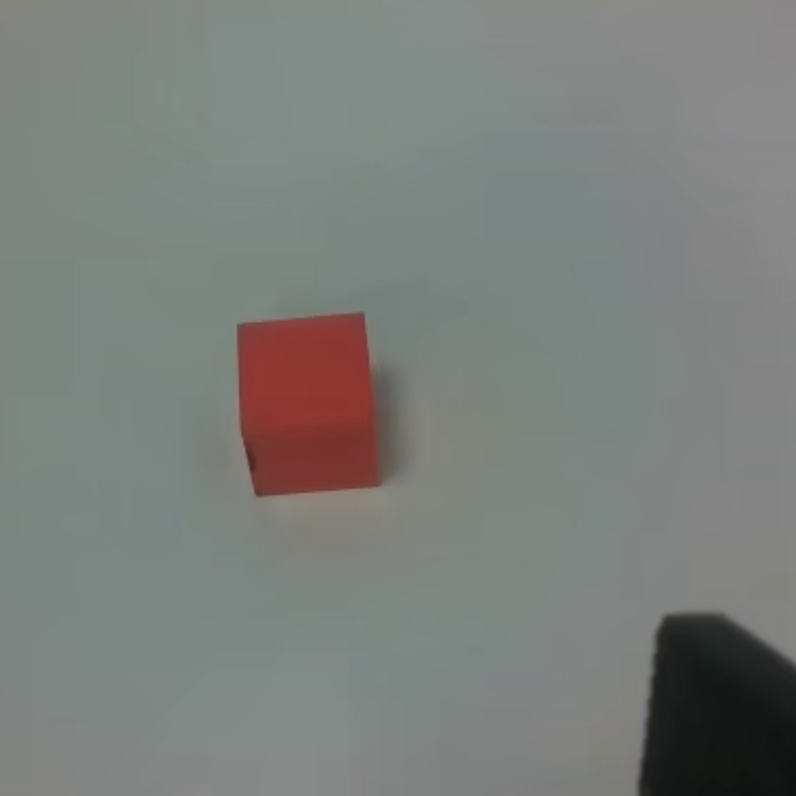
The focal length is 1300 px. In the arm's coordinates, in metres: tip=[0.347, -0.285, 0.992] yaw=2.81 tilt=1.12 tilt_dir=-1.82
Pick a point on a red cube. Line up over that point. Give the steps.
Red cube: pixel (308, 402)
Where the gripper would land: below the picture
Offset right in the picture ≈ 0.004 m
Offset up in the picture ≈ 0.177 m
Picture right, in the arm's axes = (cos(yaw), sin(yaw)) = (cos(2.81), sin(2.81)) = (-0.946, 0.326)
Picture up, in the arm's axes = (-sin(yaw), cos(yaw)) = (-0.326, -0.946)
Move = offset right × picture right + offset up × picture up = 0.004 × (-0.946, 0.326) + 0.177 × (-0.326, -0.946) = (-0.061, -0.166) m
Goal = tip + move = (0.347, -0.285) + (-0.061, -0.166) = (0.286, -0.451) m
Length of the move = √((-0.061)² + (-0.166)²) = 0.177 m
Lined up already (within 0.02 m)? 0.177 ≥ 0.02, so no
